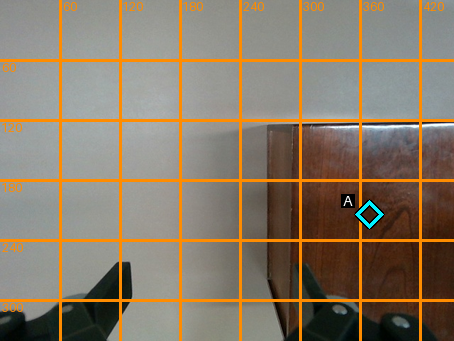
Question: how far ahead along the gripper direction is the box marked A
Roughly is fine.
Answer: 21 centimetres in the pointing direction.

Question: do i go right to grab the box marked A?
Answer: Yep.

